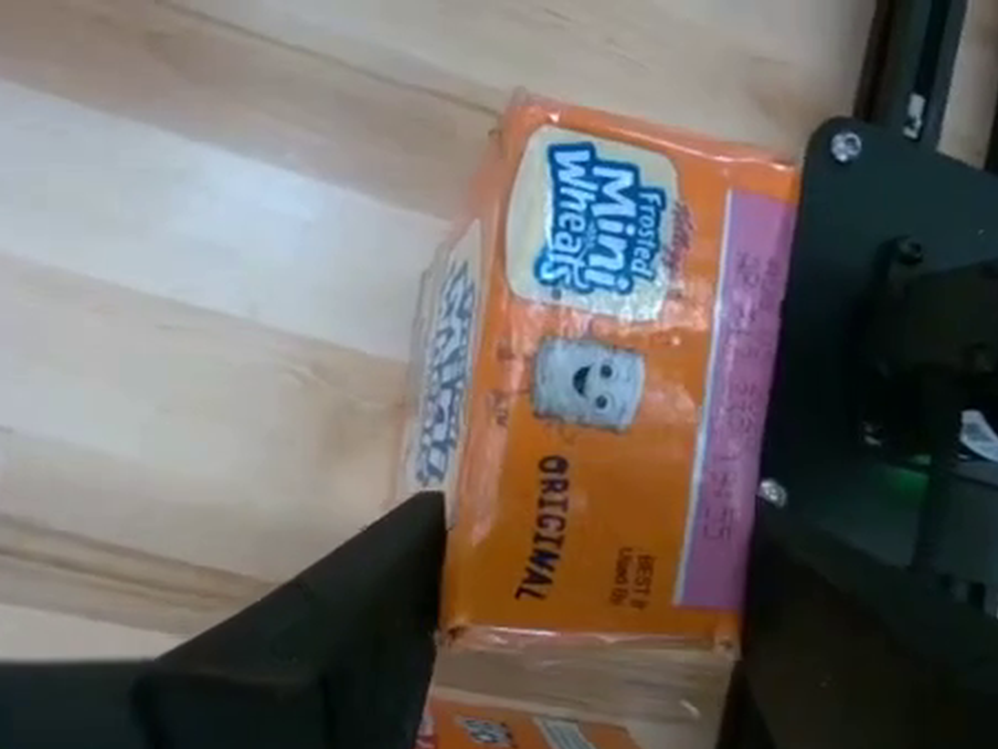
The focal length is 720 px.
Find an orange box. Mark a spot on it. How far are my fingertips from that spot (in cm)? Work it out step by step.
Where the fingertips would meet: at (584, 523), depth ≈ 10.9 cm
Orange box: at (608, 275), depth ≈ 8.5 cm
Ahead = object depth - fingertip depth = 8.5 - 10.9 = -2.4 cm
Right of the fingertips ≈ 0.1 cm
Down from the fingertips ≈ -3.4 cm
Straight-line distance = √(ahead² + right² + down²) = √((-2.4)² + 0.1² + (-3.4)²) = 4.2 cm
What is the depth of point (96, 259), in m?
0.190
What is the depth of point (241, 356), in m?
0.199
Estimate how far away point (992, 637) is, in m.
0.064
